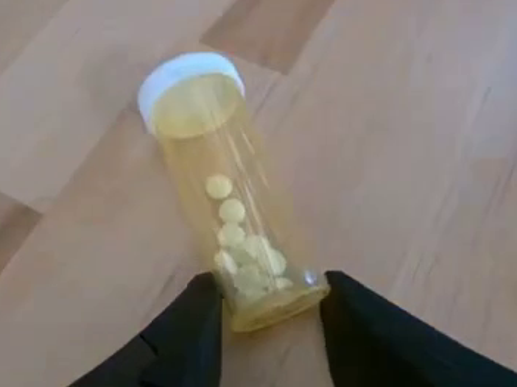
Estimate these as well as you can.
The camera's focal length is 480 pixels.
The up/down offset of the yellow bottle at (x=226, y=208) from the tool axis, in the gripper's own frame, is 1.3 cm up.
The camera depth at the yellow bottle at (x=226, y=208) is 12.2 cm.
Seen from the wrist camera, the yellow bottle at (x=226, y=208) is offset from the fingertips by 1.2 cm left.
